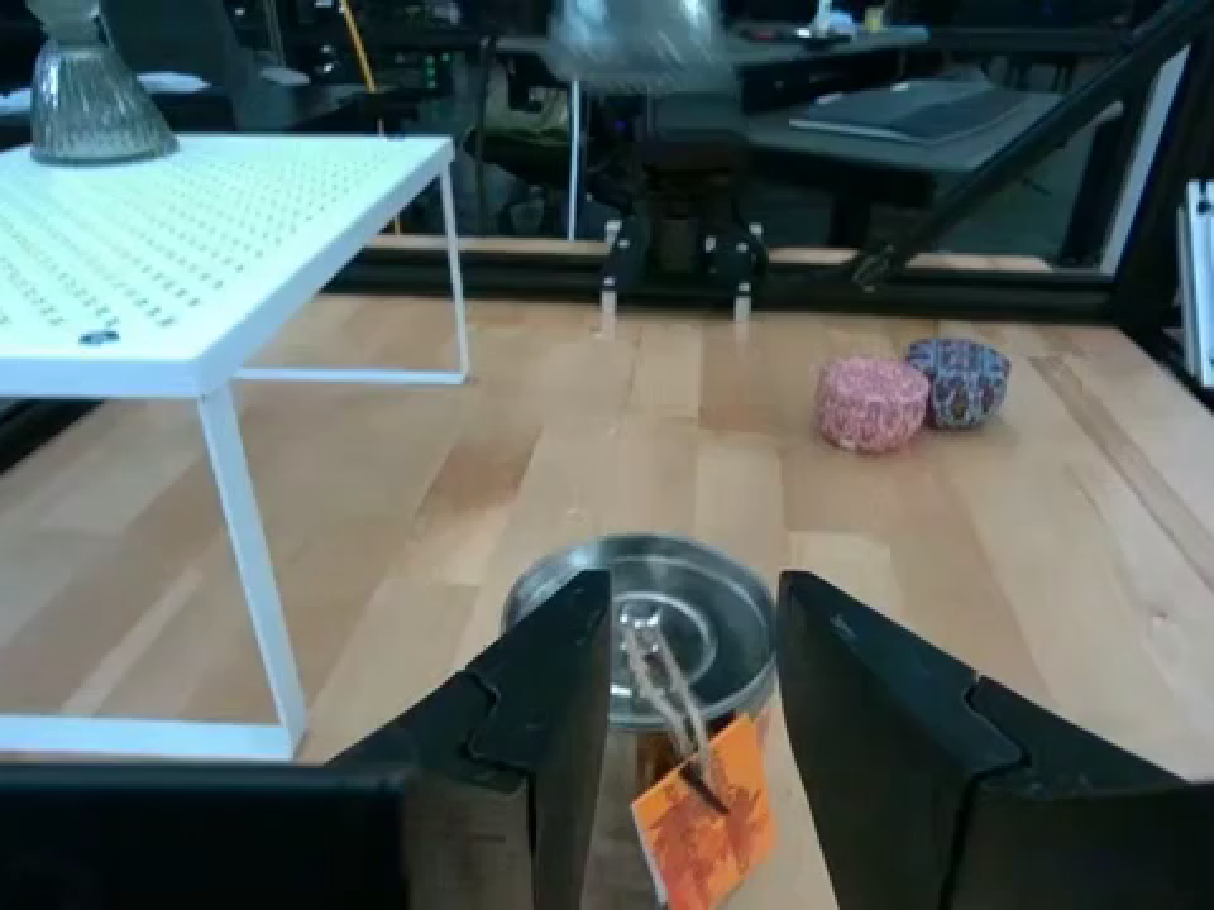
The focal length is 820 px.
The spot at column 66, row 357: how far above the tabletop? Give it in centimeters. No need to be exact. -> 16 cm
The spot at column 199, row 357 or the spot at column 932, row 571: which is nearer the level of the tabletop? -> the spot at column 932, row 571
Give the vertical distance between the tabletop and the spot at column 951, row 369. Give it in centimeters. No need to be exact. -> 4 cm
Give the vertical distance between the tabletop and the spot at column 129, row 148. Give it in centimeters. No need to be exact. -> 16 cm
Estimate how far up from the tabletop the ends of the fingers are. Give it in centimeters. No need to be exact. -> 17 cm
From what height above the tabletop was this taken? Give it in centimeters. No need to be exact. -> 25 cm
